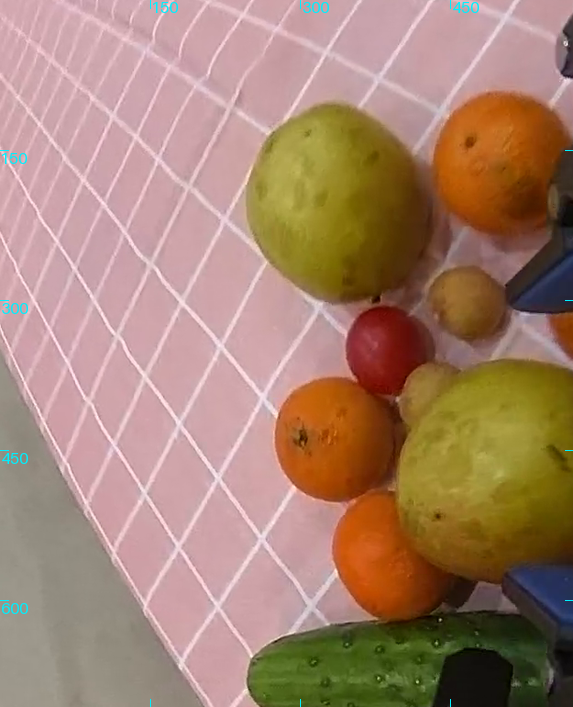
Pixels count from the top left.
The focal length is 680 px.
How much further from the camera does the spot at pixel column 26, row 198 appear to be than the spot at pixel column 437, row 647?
30.7 centimetres.
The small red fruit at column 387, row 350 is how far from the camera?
23.2 centimetres.
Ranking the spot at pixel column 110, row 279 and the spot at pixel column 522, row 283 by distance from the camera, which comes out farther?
The spot at pixel column 110, row 279.
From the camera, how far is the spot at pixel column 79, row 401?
41.0 centimetres.
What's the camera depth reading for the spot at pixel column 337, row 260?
22.1 centimetres.
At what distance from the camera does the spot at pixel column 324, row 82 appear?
29.4 centimetres.
